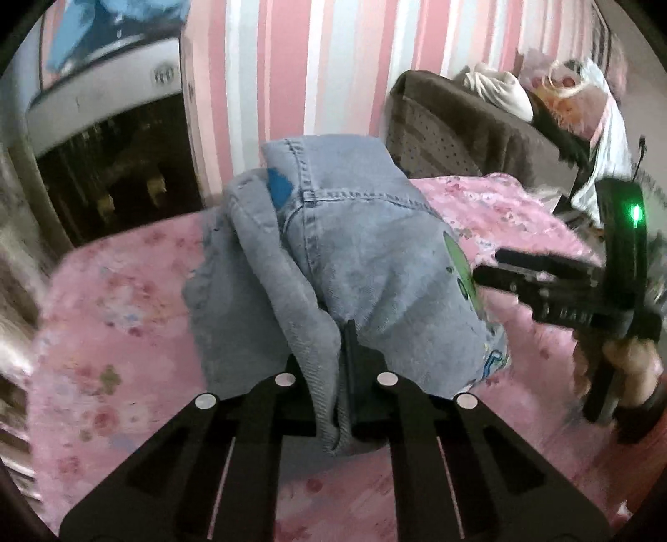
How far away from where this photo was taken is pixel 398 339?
0.413 ft

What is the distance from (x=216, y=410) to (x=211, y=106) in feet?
2.58

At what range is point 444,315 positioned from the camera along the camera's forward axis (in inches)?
5.20

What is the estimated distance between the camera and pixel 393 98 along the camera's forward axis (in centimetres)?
75.5

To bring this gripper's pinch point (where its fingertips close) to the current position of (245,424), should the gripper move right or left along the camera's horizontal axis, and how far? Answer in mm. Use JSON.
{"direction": "left", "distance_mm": 23}

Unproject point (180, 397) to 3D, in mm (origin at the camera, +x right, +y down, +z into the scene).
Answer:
(-126, 108, 166)

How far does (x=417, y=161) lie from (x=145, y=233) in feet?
2.65

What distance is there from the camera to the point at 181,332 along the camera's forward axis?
0.21 meters

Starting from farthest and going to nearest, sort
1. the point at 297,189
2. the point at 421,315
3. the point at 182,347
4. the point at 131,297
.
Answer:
the point at 131,297 → the point at 182,347 → the point at 297,189 → the point at 421,315

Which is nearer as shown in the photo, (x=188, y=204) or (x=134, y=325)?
(x=134, y=325)

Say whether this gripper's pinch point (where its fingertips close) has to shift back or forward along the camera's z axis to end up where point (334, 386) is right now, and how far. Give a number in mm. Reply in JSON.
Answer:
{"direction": "back", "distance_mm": 48}

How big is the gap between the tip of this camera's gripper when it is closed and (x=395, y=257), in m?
0.06

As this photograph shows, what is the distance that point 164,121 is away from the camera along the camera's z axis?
0.32m

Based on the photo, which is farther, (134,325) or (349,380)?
(134,325)

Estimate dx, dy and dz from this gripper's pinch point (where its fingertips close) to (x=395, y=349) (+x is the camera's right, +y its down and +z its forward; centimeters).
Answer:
(3.2, 0.7, -0.7)

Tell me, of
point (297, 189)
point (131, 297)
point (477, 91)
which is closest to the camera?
point (297, 189)

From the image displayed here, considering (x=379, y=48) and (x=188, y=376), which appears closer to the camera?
(x=188, y=376)

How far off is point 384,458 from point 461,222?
1.155ft

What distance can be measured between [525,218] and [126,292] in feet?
2.18

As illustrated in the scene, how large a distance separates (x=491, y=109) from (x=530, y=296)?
2.195 ft

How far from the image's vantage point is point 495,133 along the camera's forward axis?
1.583 feet

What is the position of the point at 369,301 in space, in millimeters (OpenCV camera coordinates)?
(20, 18, 138)

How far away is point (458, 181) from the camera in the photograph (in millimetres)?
471

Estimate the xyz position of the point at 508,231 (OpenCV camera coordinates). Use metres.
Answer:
(0.304, -0.063, 0.371)

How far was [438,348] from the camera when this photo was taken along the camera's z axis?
0.406ft

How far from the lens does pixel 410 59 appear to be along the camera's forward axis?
65.6 cm

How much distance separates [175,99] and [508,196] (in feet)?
2.23
